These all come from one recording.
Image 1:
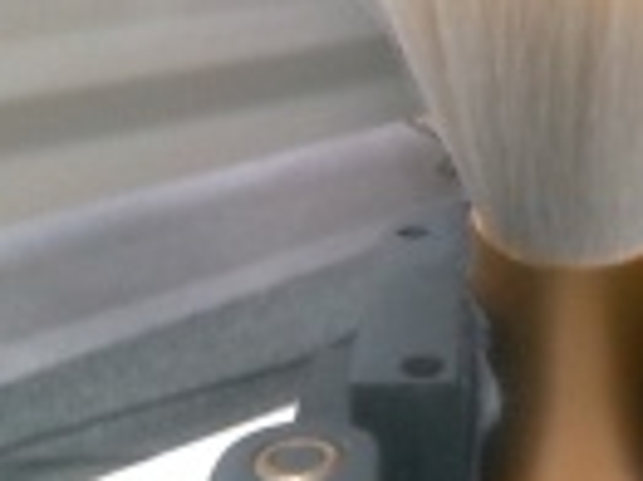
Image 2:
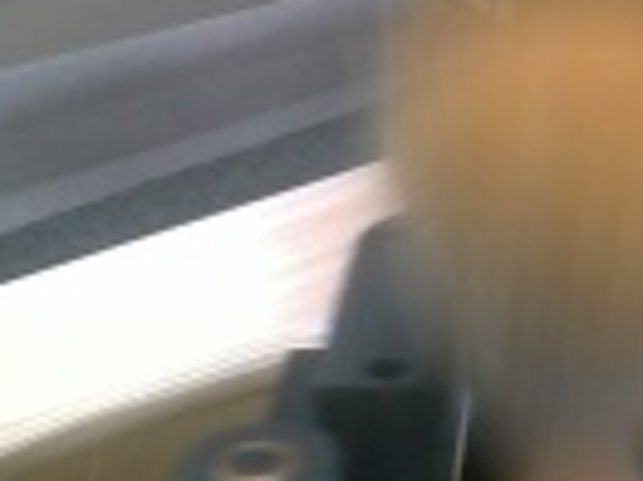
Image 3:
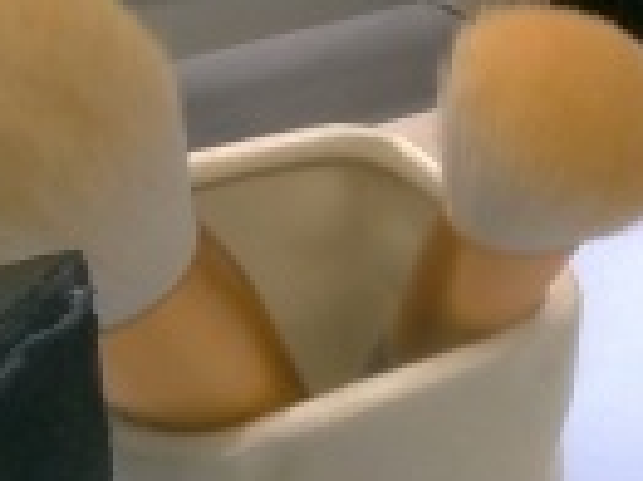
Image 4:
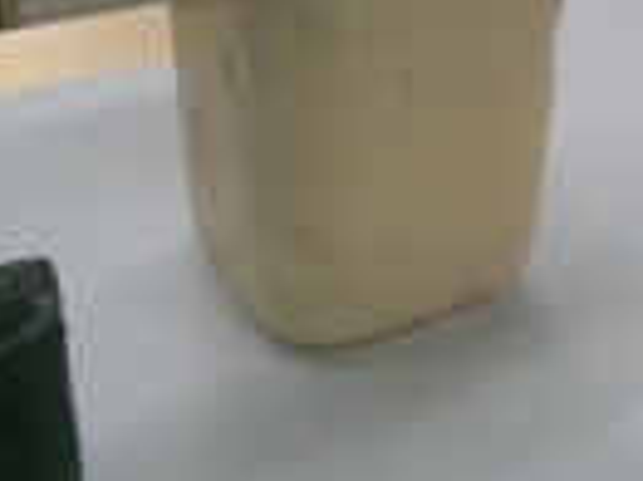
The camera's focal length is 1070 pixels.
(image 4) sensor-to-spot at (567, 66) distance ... 0.4 meters
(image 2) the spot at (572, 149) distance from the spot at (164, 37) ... 1.5 meters
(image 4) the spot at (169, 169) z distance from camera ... 0.4 meters
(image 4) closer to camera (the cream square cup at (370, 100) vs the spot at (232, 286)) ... The cream square cup at (370, 100)
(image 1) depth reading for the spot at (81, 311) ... 1.7 meters
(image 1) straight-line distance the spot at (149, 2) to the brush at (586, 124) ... 1.4 meters
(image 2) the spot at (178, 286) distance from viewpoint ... 0.4 meters
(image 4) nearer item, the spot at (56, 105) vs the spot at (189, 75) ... The spot at (189, 75)
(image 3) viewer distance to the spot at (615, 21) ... 1.5 meters
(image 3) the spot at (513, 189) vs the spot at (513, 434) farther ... The spot at (513, 434)
